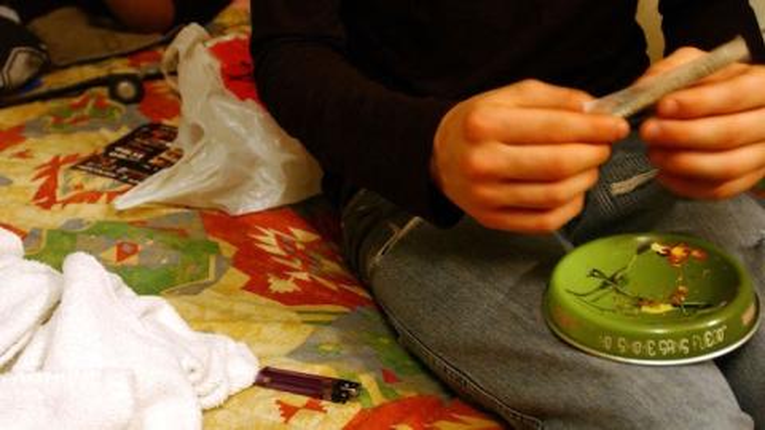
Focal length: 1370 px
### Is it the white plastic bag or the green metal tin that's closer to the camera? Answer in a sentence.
That would be the green metal tin.

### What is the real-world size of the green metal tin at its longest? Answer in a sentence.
That's around 12.8 centimetres.

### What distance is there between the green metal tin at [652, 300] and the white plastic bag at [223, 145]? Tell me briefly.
About 46.9 centimetres.

